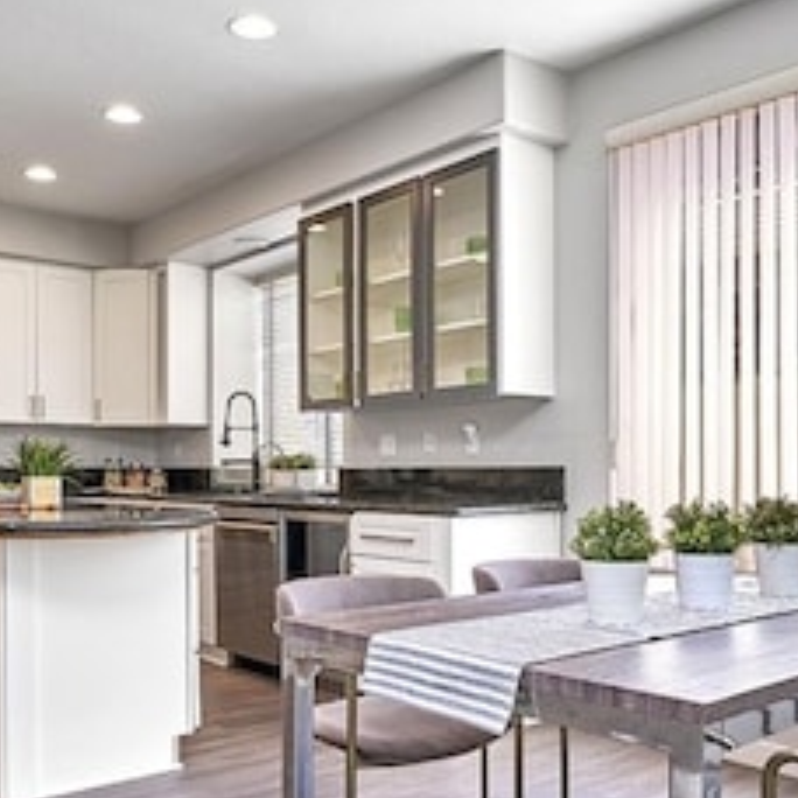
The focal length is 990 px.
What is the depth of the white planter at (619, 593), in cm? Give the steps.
Edges: (581, 579), (649, 579)
Real span ≈ 13.1 cm
Apparent span = 649 - 581 = 68 px
Distance from the camera = focal length * real span / apparent span = 990 * 13.1 / 68 = 190.7 cm
